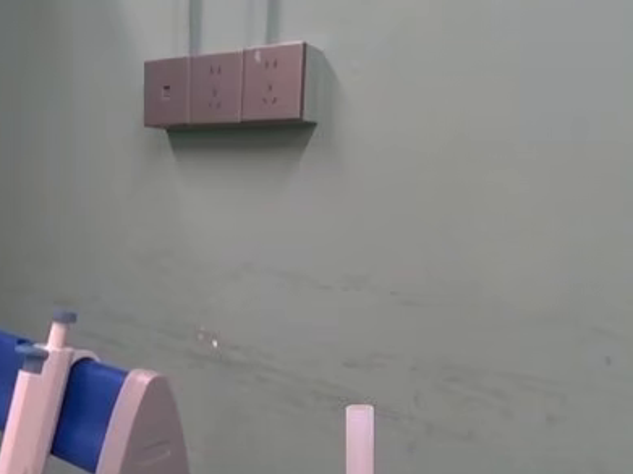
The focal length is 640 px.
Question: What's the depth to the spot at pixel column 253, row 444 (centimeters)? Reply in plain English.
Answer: The spot at pixel column 253, row 444 sits 81.7 cm from the camera.

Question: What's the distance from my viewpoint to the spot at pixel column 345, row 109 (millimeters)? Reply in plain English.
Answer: Seen from the camera, the spot at pixel column 345, row 109 lies at a depth of 751 mm.

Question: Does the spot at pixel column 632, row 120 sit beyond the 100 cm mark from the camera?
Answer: No

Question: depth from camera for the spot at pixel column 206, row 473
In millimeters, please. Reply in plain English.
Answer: The range from the camera to the spot at pixel column 206, row 473 is 861 mm.

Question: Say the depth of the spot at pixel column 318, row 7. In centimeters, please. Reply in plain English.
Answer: Along the camera's viewing axis, the spot at pixel column 318, row 7 is 77.5 cm out.

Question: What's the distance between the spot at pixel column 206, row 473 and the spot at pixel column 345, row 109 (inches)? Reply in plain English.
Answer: The real-world distance between the spot at pixel column 206, row 473 and the spot at pixel column 345, row 109 is approximately 20.6 in.

